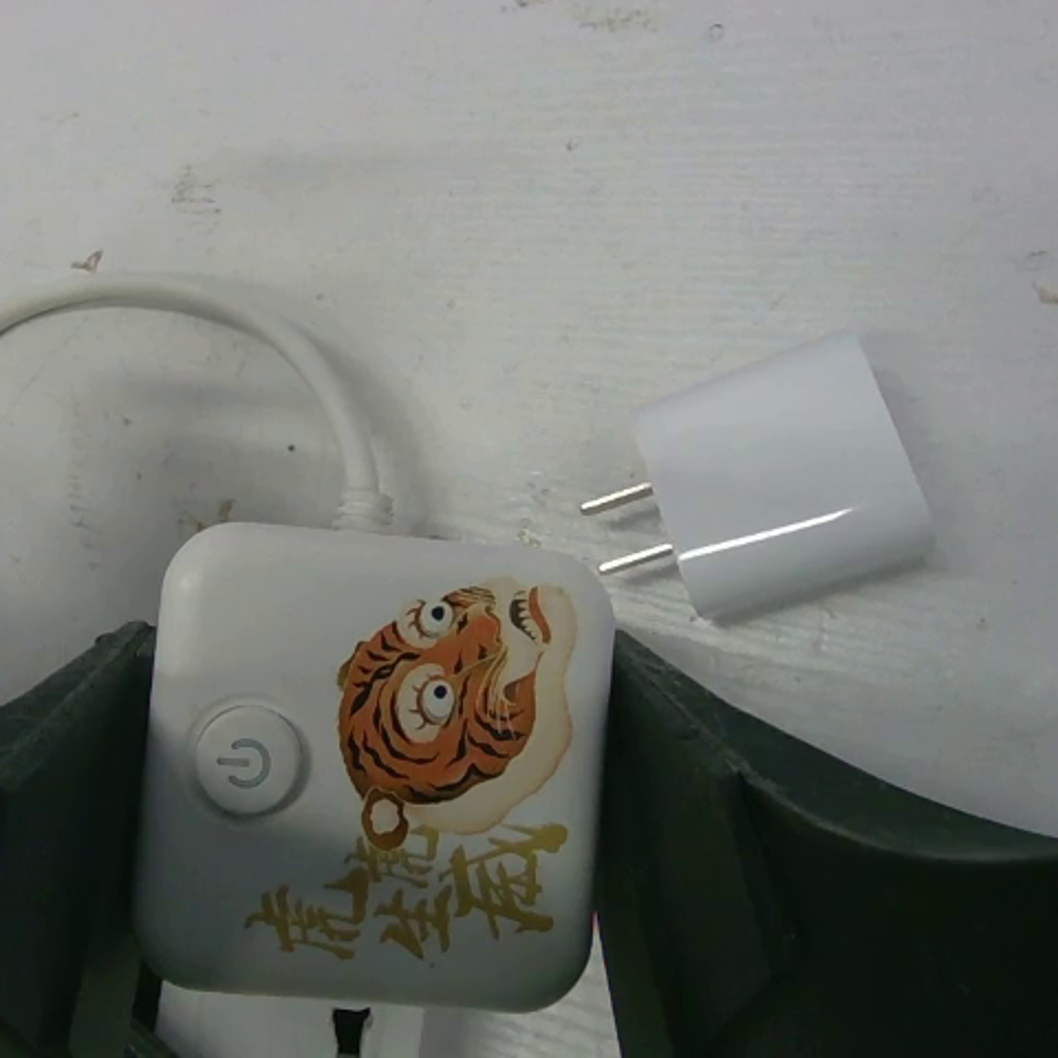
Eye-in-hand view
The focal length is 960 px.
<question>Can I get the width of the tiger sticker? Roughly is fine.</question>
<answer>1 inch</answer>
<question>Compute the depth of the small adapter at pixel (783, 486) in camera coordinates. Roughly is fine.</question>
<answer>7 inches</answer>
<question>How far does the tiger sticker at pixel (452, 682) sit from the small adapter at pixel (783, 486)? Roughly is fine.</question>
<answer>4 inches</answer>
